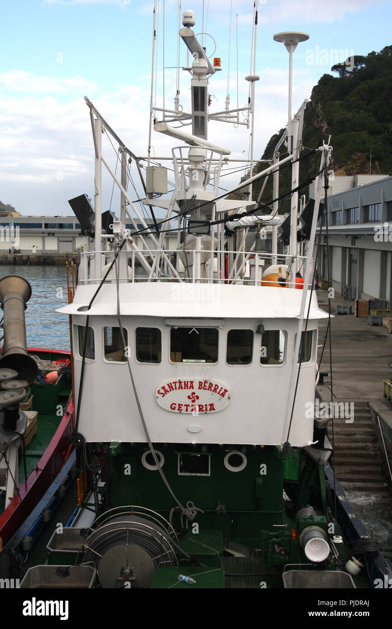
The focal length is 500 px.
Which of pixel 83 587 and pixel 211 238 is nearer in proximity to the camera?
pixel 83 587

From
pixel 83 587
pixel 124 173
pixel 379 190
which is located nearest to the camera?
pixel 83 587

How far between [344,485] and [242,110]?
11005 millimetres

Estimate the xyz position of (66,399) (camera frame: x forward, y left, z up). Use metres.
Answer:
(17.81, 4.59, -3.02)

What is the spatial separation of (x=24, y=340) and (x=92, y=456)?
371cm

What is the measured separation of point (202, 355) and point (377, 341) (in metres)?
21.0

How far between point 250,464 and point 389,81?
8109 centimetres

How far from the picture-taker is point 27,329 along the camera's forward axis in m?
38.5

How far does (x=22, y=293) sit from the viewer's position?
1340 cm

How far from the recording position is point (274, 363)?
862cm

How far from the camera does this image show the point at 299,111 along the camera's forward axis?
385 inches

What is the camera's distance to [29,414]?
15.1m

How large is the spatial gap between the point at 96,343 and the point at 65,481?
5398mm

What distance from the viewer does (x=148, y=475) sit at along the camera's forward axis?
9016 millimetres

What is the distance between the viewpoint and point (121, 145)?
10.8 meters

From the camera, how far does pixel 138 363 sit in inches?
330

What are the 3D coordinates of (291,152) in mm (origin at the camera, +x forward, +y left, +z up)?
(10305, -1961, 3314)

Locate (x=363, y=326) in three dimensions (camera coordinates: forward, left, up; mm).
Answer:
(31469, -10489, -779)

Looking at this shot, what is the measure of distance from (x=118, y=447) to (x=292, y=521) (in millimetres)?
4509

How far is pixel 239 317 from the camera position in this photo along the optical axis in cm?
829

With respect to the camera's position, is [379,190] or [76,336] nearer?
[76,336]

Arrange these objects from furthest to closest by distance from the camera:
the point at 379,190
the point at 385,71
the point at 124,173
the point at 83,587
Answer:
1. the point at 385,71
2. the point at 379,190
3. the point at 124,173
4. the point at 83,587

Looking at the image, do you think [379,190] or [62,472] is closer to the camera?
[62,472]
